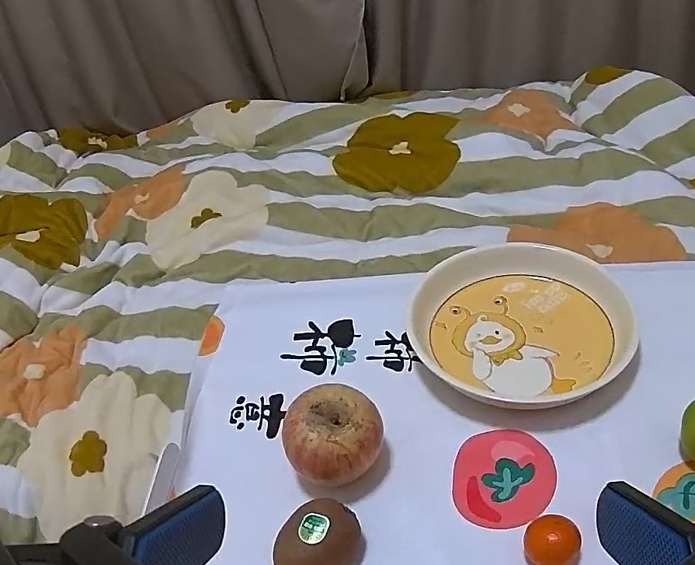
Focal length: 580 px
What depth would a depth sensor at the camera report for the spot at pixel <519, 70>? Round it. 56 in.
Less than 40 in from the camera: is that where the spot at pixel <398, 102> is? No.
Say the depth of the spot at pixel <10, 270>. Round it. 39 in.
